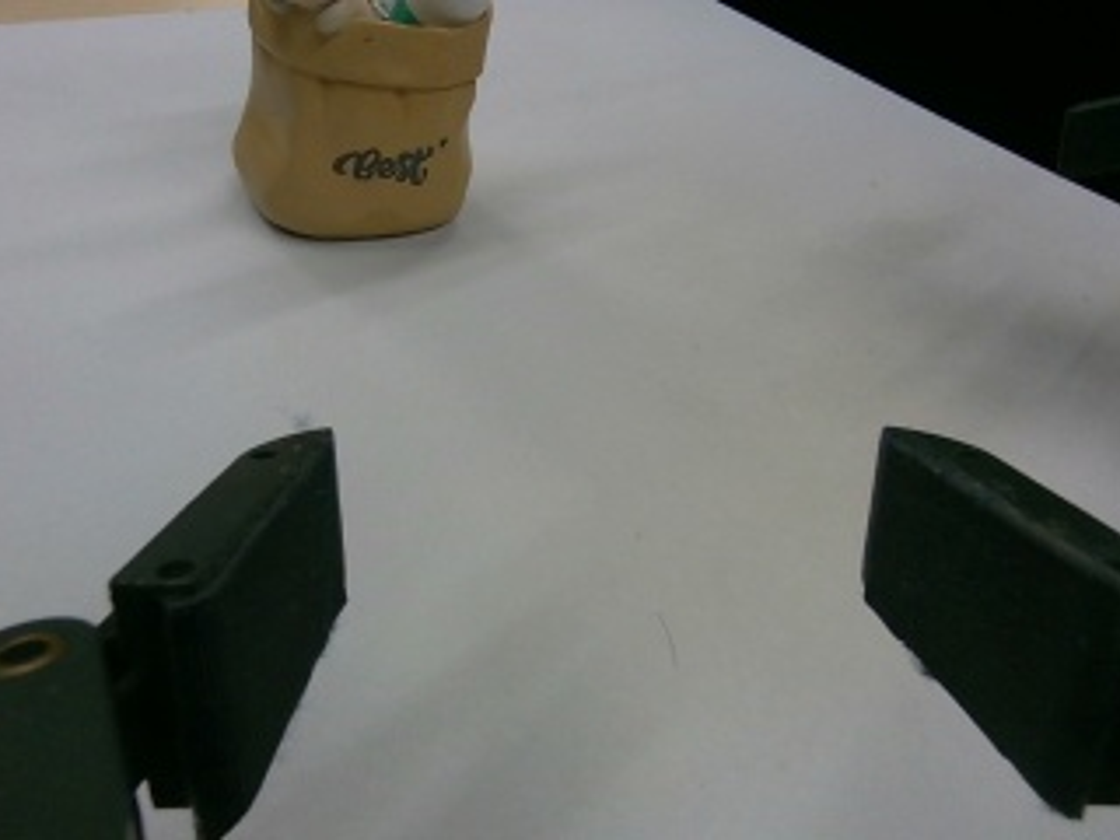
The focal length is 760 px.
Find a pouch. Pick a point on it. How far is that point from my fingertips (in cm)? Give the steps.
Where the fingertips would meet: pixel (614, 463), depth: about 11.2 cm
Pouch: pixel (351, 155), depth: about 24.4 cm
Ahead = object depth - fingertip depth = 24.4 - 11.2 = 13.2 cm
Right of the fingertips: about -7.2 cm
Down from the fingertips: about -9.2 cm
Straight-line distance = sqrt(ahead^2 + right^2 + down^2) = sqrt(13.2^2 + (-7.2)^2 + (-9.2)^2) = 17.6 cm
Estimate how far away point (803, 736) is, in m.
0.175
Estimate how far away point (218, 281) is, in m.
0.243
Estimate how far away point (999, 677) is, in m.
0.079
